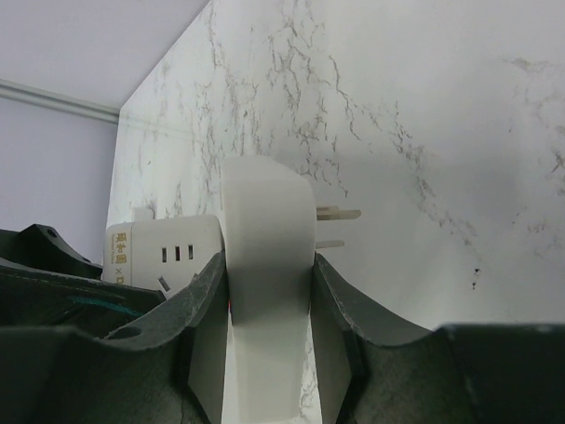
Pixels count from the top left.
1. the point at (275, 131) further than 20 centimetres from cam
yes
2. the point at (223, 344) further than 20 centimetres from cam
no
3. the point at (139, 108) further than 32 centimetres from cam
yes
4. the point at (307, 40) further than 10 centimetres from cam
yes
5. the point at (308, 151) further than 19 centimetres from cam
yes
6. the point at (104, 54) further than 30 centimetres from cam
yes
